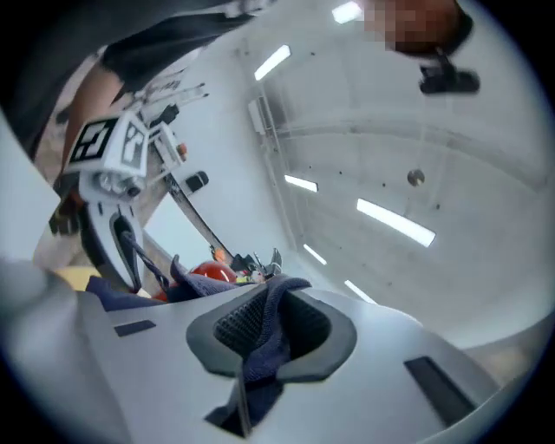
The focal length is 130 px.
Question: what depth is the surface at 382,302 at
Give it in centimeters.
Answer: ~342.7 centimeters.

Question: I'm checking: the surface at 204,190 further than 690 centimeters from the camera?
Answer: No.

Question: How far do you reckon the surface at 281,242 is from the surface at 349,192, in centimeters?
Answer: ~383.3 centimeters.

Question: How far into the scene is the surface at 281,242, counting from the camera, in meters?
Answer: ~6.062 meters.

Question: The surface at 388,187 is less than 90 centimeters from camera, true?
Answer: No.

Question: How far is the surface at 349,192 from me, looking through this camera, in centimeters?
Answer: ~303.8 centimeters.

